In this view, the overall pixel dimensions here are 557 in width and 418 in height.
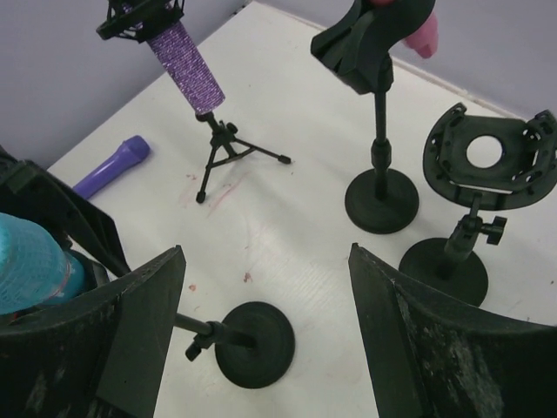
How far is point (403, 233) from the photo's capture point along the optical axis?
0.502 m

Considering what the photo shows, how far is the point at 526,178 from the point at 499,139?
0.056 meters

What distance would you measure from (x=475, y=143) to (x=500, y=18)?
0.173m

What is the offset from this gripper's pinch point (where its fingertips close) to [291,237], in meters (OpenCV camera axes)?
(0.022, 0.022, 0.394)

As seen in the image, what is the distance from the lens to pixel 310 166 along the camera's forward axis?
59.4 cm

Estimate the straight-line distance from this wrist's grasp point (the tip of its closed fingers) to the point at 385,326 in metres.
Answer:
0.063

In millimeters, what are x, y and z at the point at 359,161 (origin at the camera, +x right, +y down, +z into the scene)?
(133, -83, 574)

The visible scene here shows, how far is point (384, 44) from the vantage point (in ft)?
0.870

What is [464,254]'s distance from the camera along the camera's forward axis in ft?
1.127

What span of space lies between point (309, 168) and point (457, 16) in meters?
0.320

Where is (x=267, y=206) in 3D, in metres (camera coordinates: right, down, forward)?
(-0.022, -0.007, 0.579)

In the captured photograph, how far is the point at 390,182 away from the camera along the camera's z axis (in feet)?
1.716

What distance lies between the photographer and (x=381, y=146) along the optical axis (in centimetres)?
40.1

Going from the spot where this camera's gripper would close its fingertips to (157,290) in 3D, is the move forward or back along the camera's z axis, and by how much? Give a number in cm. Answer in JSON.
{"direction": "back", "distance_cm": 3.3}

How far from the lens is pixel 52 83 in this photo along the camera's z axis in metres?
0.719

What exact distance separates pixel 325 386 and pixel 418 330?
413mm

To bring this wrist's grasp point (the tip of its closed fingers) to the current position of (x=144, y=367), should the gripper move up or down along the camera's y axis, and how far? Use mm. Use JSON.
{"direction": "down", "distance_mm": 28}

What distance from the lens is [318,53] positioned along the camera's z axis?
272mm

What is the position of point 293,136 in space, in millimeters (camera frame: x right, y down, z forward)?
(24, -138, 633)

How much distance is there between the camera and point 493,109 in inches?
22.01

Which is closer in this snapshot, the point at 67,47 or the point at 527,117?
the point at 527,117

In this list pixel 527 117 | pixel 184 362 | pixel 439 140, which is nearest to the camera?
pixel 439 140

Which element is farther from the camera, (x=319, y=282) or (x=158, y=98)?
(x=158, y=98)

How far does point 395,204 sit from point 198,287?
33.1 cm

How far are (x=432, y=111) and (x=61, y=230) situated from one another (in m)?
0.568

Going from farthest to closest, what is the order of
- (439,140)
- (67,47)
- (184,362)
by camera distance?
(67,47)
(184,362)
(439,140)

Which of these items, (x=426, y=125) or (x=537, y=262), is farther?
(x=426, y=125)
